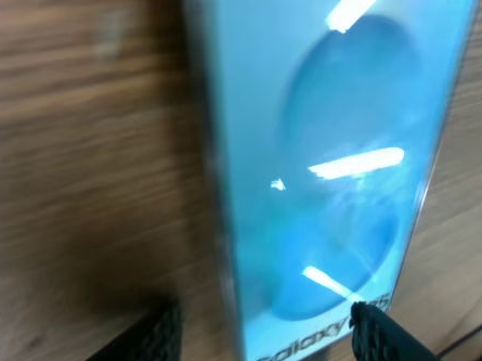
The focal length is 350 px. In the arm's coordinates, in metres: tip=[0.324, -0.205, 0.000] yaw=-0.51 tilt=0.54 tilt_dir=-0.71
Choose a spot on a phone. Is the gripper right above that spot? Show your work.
Phone: at (330, 71)
Spot straight below the gripper: (257, 303)
Gap right in the image ≈ 0.016 m
Gap up in the image ≈ 0.063 m
Image right, in the arm's axes = (cos(yaw), sin(yaw)) = (cos(-0.51), sin(-0.51)) = (0.873, -0.488)
Image up, in the arm's axes = (-sin(yaw), cos(yaw)) = (0.488, 0.873)
Move = gap right * image right + gap up * image up = 0.016 * (0.873, -0.488) + 0.063 * (0.488, 0.873) = (0.045, 0.047) m
New position = tip + move = (0.324, -0.205) + (0.045, 0.047) = (0.369, -0.158) m
Distance to move = sqrt(0.045^2 + 0.047^2) = 0.065 m
Lined up (within 0.02 m)? 0.065 >= 0.02, so no
